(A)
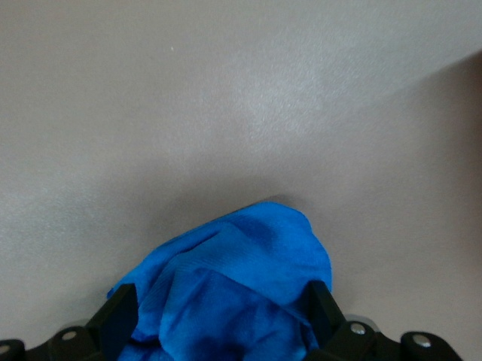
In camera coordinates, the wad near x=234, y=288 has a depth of 5.7 inches.
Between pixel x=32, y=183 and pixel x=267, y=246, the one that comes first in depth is pixel x=267, y=246.
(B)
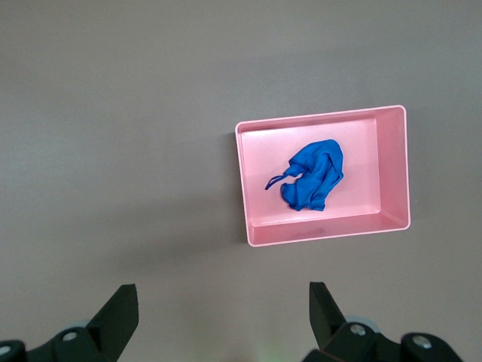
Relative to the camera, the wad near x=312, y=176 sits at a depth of 25.3 inches.
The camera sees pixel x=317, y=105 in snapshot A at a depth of 6.4 inches.
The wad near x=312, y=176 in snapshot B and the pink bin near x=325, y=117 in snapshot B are 5.1 inches apart.
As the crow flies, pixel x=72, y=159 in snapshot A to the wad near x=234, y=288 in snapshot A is 4.5 inches.
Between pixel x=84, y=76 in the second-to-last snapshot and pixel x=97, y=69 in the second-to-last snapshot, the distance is 0.3 inches.
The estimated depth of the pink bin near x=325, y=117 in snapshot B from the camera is 23.5 inches.
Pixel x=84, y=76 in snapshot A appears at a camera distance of 6.3 inches.
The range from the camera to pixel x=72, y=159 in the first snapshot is 6.5 inches.
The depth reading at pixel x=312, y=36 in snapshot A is 6.3 inches.
